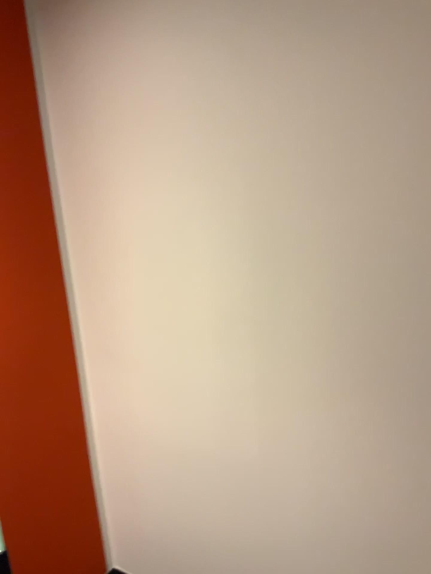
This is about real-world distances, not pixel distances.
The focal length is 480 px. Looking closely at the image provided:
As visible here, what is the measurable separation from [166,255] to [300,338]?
439 millimetres

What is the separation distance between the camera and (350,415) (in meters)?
1.13

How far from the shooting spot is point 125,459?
158 cm

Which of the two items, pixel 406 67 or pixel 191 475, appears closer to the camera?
pixel 406 67

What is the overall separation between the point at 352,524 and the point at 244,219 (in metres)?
0.80

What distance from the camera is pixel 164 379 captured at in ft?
4.66

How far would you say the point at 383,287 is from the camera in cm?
103

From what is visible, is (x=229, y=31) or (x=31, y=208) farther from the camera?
(x=31, y=208)

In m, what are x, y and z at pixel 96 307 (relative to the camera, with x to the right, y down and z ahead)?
(-0.38, 0.08, 1.51)

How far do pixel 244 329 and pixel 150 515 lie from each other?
787 millimetres

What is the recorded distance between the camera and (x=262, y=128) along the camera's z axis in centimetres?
111

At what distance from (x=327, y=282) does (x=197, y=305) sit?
38cm

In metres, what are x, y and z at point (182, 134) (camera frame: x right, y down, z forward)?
(-0.08, -0.38, 1.23)

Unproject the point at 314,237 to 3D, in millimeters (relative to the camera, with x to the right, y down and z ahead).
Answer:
(229, -99, 1093)

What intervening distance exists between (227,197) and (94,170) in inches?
18.1

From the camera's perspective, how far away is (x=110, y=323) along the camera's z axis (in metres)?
1.50

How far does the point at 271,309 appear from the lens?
3.90 ft

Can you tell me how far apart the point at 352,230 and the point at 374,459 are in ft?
1.77

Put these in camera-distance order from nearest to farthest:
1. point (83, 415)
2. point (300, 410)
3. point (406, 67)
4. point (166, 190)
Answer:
point (406, 67)
point (300, 410)
point (166, 190)
point (83, 415)

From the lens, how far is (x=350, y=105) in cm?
99

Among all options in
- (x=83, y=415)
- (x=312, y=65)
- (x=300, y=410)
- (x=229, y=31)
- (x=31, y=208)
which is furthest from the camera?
(x=83, y=415)

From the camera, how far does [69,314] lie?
5.17 ft

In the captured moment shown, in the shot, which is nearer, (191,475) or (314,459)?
(314,459)
